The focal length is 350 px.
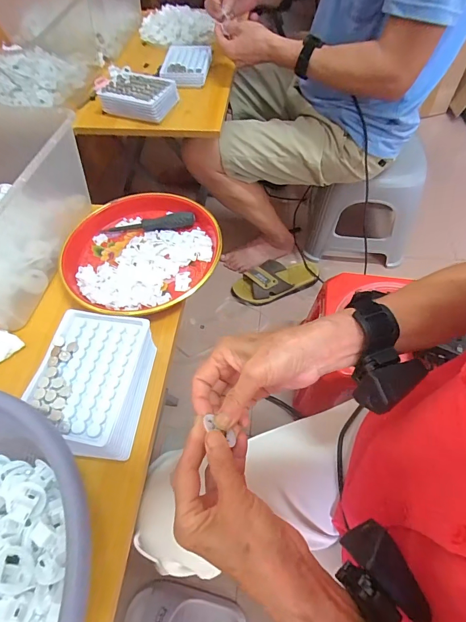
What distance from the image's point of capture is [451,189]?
4.876 ft

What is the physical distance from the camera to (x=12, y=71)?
28.40 inches

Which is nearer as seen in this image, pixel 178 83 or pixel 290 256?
pixel 178 83

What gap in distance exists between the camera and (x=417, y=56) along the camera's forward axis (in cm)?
58.1

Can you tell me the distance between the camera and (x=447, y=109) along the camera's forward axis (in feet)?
5.163

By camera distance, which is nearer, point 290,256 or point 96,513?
point 96,513

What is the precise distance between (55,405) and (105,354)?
2.54 inches

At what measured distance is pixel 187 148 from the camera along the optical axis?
0.767 m

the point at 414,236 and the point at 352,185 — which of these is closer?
the point at 352,185

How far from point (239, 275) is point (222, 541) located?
930 mm

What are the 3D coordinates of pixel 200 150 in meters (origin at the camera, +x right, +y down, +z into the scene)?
(-0.071, -0.354, 0.772)

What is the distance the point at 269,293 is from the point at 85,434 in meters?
0.777

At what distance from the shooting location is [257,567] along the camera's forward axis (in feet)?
0.690

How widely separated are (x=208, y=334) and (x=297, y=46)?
70.7 centimetres

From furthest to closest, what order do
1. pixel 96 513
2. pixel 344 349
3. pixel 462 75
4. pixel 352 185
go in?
pixel 462 75 → pixel 352 185 → pixel 96 513 → pixel 344 349

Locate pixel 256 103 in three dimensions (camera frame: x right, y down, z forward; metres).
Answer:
(0.061, -0.554, 0.929)

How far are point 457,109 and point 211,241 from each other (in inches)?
66.91

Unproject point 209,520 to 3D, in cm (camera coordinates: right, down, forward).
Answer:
(-1.6, 14.4, 23.9)

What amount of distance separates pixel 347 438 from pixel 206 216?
1.190 feet

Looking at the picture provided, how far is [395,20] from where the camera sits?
560 millimetres

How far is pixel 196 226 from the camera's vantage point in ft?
1.759

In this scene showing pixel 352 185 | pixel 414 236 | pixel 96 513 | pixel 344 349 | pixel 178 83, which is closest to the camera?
pixel 344 349

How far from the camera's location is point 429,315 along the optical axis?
1.050 ft
